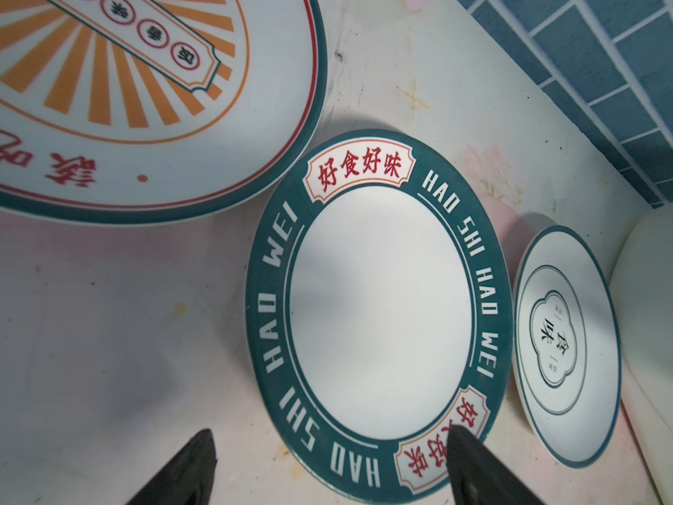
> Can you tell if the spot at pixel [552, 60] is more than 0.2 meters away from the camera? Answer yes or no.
yes
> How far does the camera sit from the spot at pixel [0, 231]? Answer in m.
It's 0.091 meters away.
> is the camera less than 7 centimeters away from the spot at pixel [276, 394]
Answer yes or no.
no
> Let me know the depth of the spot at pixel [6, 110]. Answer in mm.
The depth is 95 millimeters.
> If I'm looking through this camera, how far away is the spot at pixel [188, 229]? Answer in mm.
Its depth is about 120 millimeters.
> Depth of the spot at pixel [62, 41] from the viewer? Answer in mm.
Its depth is about 107 millimeters.
